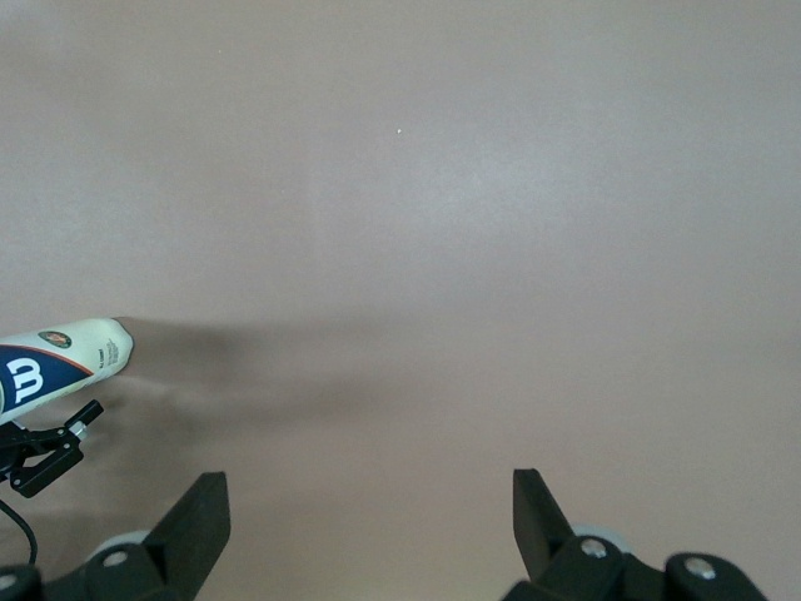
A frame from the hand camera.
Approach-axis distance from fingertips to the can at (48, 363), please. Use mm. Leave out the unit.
285

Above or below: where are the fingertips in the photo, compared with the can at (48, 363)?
below

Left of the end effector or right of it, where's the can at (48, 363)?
left

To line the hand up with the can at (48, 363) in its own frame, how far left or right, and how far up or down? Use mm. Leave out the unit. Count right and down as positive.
-318, 30

